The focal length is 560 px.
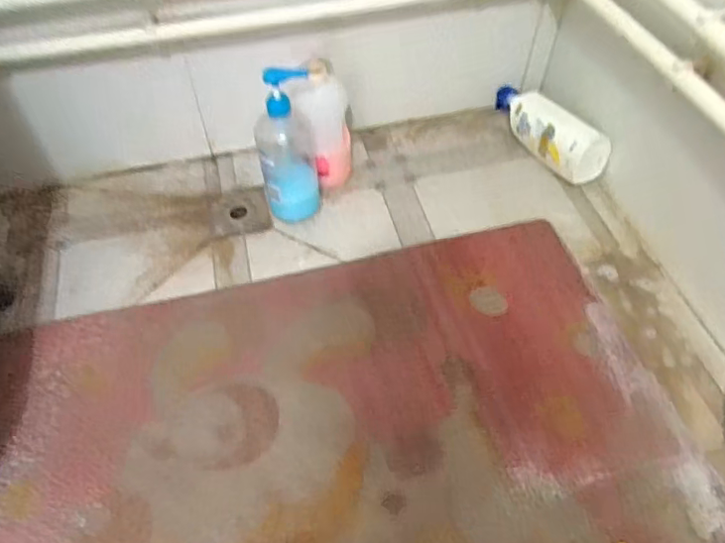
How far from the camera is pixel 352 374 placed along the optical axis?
764 mm

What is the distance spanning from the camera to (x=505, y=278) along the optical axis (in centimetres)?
87.2

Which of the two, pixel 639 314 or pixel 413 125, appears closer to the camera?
pixel 639 314

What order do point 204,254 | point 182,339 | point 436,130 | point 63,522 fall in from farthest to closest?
point 436,130
point 204,254
point 182,339
point 63,522

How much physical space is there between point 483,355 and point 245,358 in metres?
0.333

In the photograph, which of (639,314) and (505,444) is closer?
(505,444)

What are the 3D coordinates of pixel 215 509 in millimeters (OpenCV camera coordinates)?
(-177, 287, 661)

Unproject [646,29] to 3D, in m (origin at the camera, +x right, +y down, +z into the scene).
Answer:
(0.373, -0.320, 0.754)

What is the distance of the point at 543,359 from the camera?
78.5 centimetres

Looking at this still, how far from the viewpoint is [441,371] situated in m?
0.766

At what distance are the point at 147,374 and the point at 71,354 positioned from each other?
0.129m

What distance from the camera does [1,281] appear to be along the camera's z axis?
790 mm

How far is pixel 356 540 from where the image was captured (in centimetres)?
64.1

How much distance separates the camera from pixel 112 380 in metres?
0.758

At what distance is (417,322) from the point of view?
2.670 ft

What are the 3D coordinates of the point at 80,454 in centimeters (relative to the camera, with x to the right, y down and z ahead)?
(-36.6, 23.8, 70.3)

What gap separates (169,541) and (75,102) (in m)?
0.710

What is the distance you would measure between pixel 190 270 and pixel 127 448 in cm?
30.3

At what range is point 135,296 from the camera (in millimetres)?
856

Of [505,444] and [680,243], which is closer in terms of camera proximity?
[505,444]

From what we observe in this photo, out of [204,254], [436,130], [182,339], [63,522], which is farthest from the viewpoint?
[436,130]

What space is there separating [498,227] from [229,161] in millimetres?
514

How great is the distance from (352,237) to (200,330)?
29.2 centimetres
